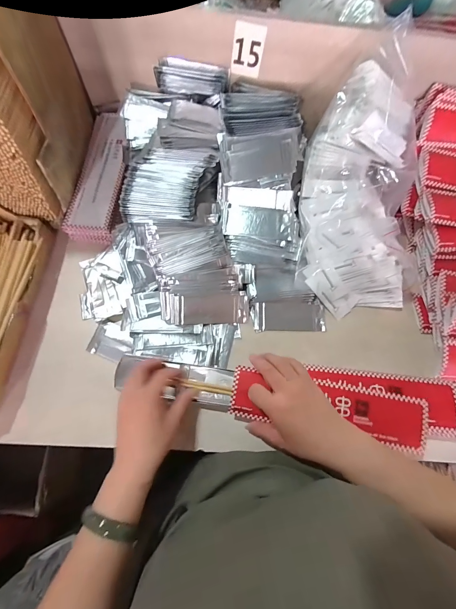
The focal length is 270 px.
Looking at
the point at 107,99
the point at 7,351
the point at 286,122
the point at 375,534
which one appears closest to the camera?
the point at 375,534

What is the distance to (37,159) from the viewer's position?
0.392 meters

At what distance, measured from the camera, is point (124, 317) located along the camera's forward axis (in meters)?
0.439

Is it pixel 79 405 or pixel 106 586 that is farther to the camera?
pixel 79 405

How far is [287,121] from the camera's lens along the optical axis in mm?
441

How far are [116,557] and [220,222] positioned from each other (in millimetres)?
466

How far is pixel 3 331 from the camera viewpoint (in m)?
0.391

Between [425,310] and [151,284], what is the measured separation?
1.568ft

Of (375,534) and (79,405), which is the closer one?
(375,534)

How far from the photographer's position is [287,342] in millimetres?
455

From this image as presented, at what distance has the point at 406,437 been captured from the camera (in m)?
0.380

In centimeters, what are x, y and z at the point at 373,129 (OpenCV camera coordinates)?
(21.9, -26.4, 40.8)

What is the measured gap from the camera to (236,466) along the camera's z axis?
0.359 metres

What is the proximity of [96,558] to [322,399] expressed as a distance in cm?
30.1

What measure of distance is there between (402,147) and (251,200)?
0.255 meters

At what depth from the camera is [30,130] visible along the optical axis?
38.1 cm

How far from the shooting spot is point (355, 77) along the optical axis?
0.445 meters

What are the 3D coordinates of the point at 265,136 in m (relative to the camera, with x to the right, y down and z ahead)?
(0.062, -0.277, 0.447)

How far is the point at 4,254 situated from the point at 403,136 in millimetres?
674

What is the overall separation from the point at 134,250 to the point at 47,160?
17.8 cm

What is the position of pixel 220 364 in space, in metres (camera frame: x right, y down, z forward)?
(-0.011, 0.097, 0.436)

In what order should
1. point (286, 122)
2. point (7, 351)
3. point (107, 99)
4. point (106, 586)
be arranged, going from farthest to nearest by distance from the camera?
point (107, 99) → point (286, 122) → point (7, 351) → point (106, 586)

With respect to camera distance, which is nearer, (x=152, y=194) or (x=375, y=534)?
(x=375, y=534)
